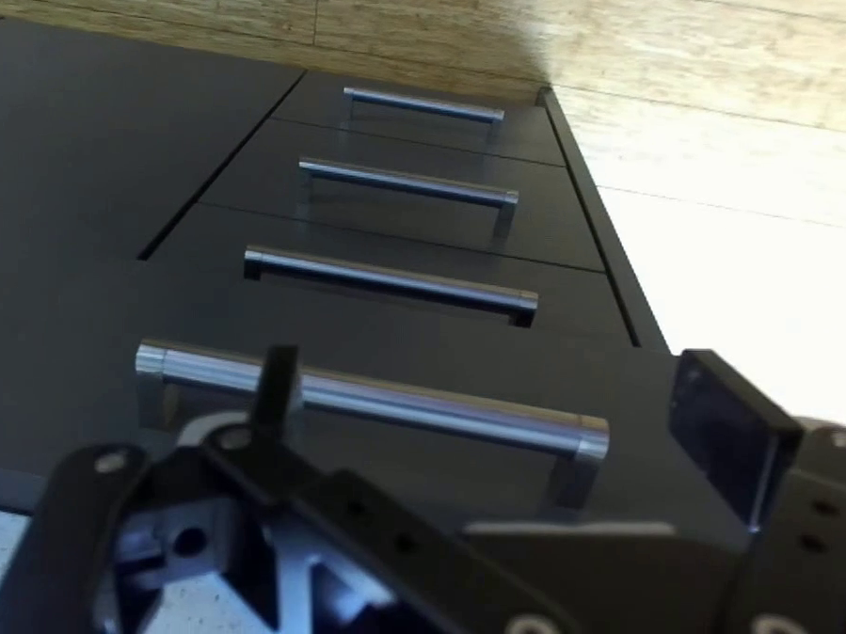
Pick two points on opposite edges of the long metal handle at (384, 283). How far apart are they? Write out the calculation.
Actual span ~ 17.2 cm
Edge pixels: (244, 258), (535, 310)
Apparent span = sqrt((535 - 244)**2 + (310 - 258)**2) = 296 px
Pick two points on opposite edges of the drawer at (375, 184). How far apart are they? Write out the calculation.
Actual span ~ 31.5 cm
Edge pixels: (232, 160), (585, 220)
Apparent span = sqrt((585 - 232)**2 + (220 - 160)**2) = 358 px
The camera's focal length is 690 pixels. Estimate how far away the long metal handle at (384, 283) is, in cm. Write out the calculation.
Depth = focal length * actual span / apparent span = 690 * 17.2 / 296 = 40.1 cm
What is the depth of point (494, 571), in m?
0.077
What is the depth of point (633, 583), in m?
0.086
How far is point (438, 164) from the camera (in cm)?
67.5
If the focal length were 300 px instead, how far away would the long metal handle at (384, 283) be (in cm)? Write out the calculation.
Depth = focal length * actual span / apparent span = 300 * 17.2 / 296 = 17.4 cm
